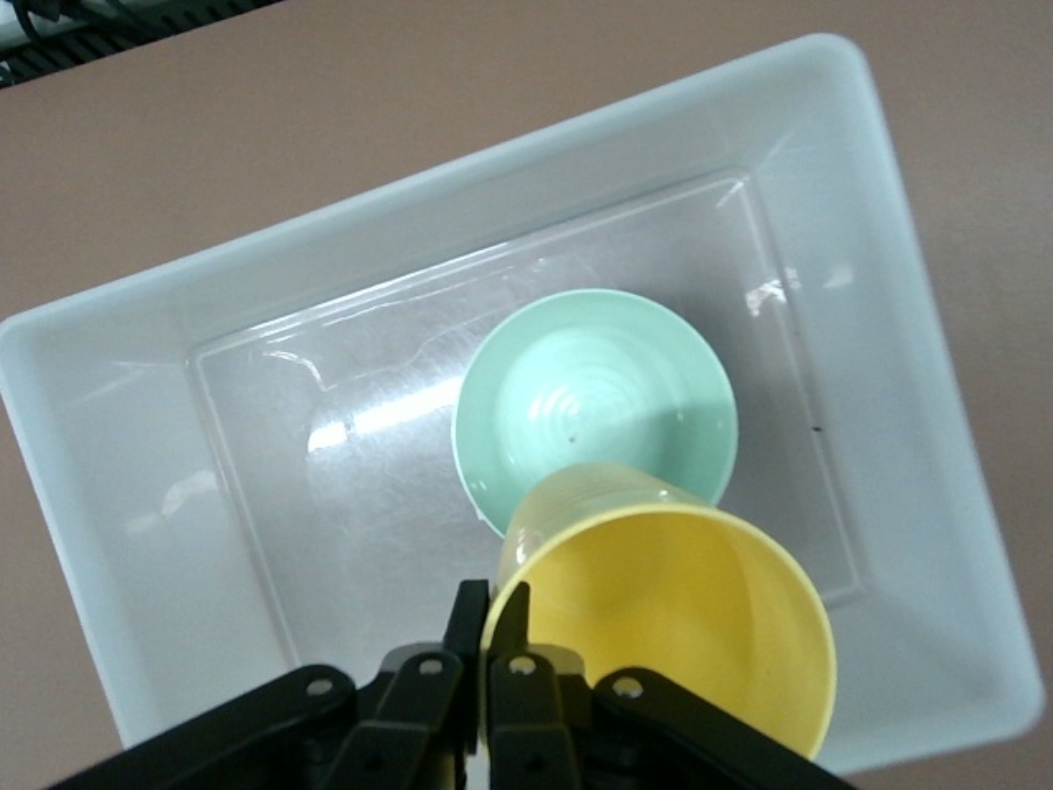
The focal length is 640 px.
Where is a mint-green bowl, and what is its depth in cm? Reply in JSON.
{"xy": [584, 400], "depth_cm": 31.4}
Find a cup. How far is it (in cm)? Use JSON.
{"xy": [667, 632], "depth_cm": 19.8}
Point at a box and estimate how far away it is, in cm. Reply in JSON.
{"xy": [115, 512], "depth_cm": 26.1}
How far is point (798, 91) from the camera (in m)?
0.225
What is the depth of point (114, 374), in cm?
27.9
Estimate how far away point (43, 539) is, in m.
0.343
